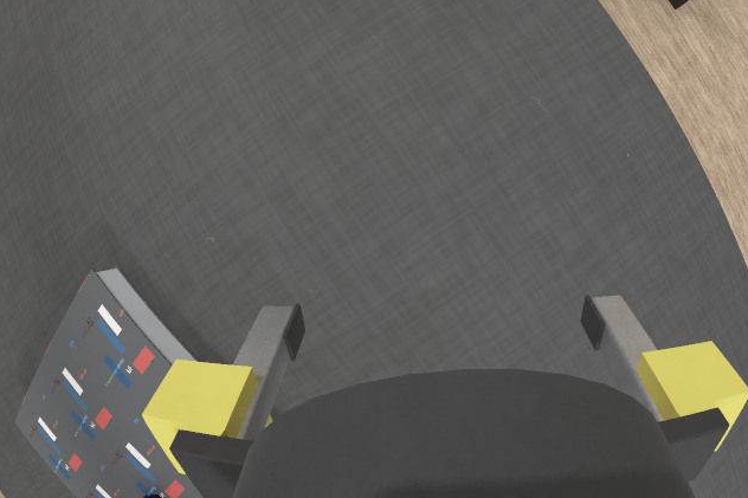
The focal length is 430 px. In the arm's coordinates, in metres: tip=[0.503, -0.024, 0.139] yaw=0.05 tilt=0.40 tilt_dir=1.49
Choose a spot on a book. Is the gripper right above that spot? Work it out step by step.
Book: pixel (104, 394)
Going straight down, the gripper lands at: (426, 270)
Offset right in the image ≈ -0.192 m
Offset up in the image ≈ -0.072 m
Image right, in the arm's axes = (cos(yaw), sin(yaw)) = (cos(0.05), sin(0.05)) = (0.999, 0.050)
Image up, in the arm's axes = (-sin(yaw), cos(yaw)) = (-0.050, 0.999)
Move = offset right × image right + offset up × image up = -0.192 × (0.999, 0.050) + (-0.072) × (-0.050, 0.999) = (-0.188, -0.082) m
New position = tip + move = (0.503, -0.024) + (-0.188, -0.082) = (0.315, -0.106) m
Length of the move = √((-0.188)² + (-0.082)²) = 0.205 m
Lined up (within 0.02 m)? 0.205 ≥ 0.02, so no
